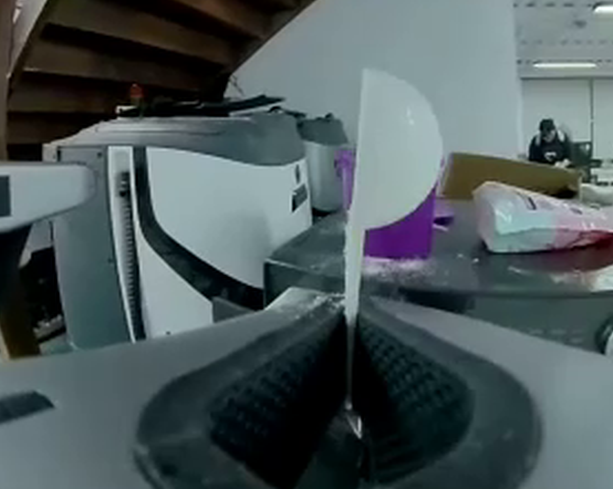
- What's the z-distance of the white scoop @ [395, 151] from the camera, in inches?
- Approximately 4.0 inches
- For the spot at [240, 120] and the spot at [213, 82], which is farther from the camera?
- The spot at [213, 82]
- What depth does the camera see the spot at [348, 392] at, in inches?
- Approximately 4.8 inches
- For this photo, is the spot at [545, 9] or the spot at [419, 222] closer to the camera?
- The spot at [419, 222]
